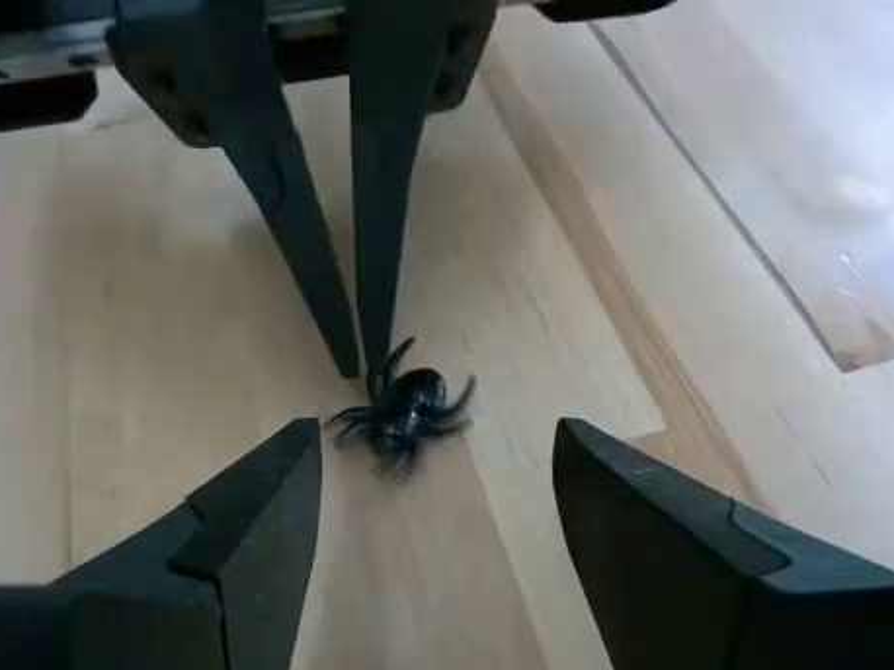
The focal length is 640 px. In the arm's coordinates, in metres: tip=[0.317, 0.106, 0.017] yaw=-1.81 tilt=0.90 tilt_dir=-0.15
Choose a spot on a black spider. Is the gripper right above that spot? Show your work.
Black spider: at (401, 415)
Going straight down, the gripper lands at: (453, 506)
Error right in the image ≈ -0.011 m
Error up in the image ≈ 0.019 m
Image right, in the arm's axes = (cos(yaw), sin(yaw)) = (cos(-1.81), sin(-1.81)) = (-0.237, -0.972)
Image up, in the arm's axes = (-sin(yaw), cos(yaw)) = (0.972, -0.237)
Move = error right × image right + error up × image up = -0.011 × (-0.237, -0.972) + 0.019 × (0.972, -0.237) = (0.021, 0.006) m
New position = tip + move = (0.317, 0.106) + (0.021, 0.006) = (0.338, 0.112) m
Distance to move = √(0.021² + 0.006²) = 0.022 m
Lined up (within 0.02 m)? 0.022 ≥ 0.02, so no
